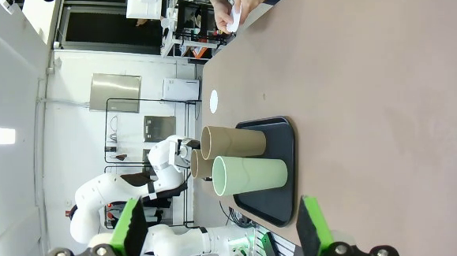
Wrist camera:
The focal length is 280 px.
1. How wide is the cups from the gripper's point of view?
7.5 cm
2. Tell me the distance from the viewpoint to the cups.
59.9 cm
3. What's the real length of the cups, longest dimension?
17.7 cm
